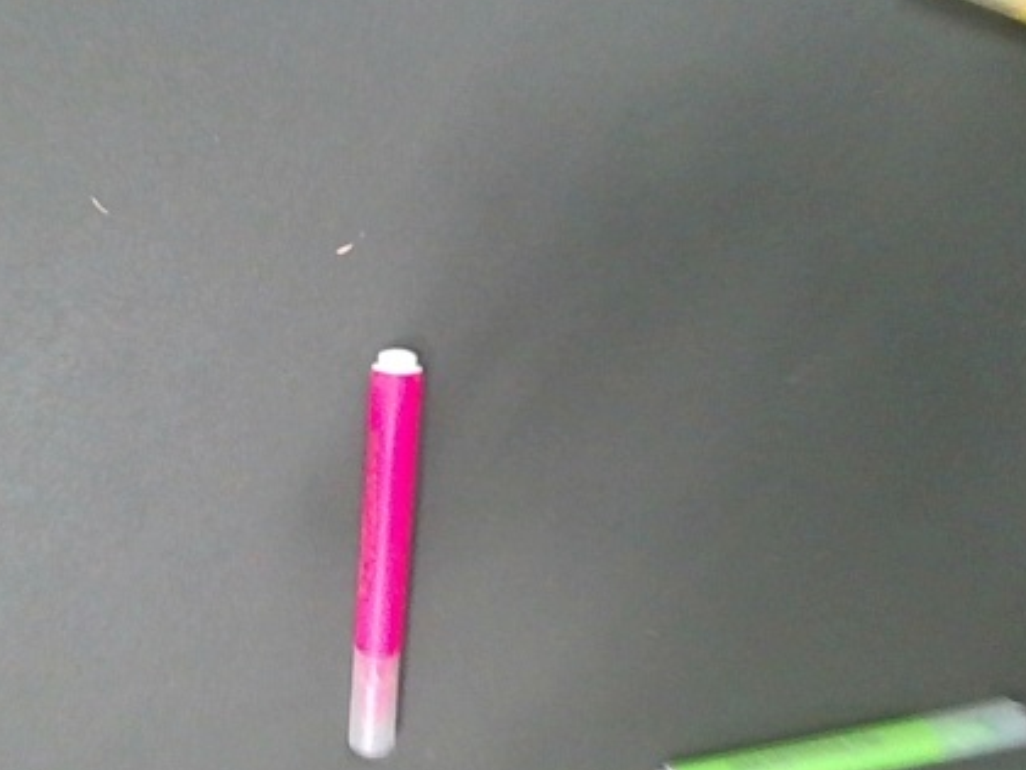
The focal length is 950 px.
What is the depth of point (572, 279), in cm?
30.1
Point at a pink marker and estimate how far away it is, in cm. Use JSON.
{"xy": [387, 551], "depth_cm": 30.8}
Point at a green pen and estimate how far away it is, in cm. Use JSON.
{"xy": [844, 751], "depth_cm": 33.0}
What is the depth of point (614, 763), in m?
0.34
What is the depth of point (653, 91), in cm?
29.0
